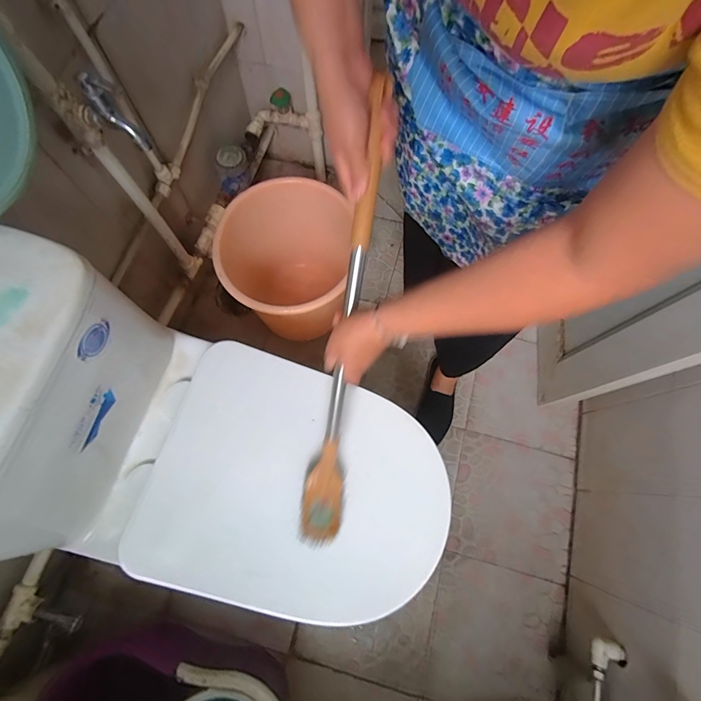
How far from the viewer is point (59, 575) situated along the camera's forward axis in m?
0.826

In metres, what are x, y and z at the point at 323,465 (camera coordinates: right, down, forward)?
(-0.040, 0.168, 0.550)

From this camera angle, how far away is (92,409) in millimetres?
493

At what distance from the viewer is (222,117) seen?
1010mm

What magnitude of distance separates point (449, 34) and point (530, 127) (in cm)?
10.4

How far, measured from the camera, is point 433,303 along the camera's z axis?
1.203 ft

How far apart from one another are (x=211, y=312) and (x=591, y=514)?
111.3 cm

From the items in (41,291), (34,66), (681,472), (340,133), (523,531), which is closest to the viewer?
(340,133)

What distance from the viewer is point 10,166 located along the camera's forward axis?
41.5 cm

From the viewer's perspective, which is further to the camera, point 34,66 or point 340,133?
point 34,66

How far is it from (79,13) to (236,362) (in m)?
0.557

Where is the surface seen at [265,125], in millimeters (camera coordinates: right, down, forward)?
(-247, -658, 1100)

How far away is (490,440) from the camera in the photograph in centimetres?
99.6

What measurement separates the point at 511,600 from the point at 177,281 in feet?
3.571

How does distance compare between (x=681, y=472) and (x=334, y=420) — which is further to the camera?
(x=681, y=472)

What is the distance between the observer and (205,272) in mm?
1117

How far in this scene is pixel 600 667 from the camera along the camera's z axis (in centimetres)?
68.3

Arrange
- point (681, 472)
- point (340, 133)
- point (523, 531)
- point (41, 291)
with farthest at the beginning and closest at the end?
point (523, 531), point (681, 472), point (41, 291), point (340, 133)

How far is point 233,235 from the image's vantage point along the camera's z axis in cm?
98.8

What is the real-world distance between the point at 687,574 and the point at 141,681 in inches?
41.48

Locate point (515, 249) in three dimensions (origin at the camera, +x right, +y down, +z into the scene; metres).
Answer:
(0.138, -0.085, 0.316)

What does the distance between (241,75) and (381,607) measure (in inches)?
49.60

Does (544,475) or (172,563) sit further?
(544,475)
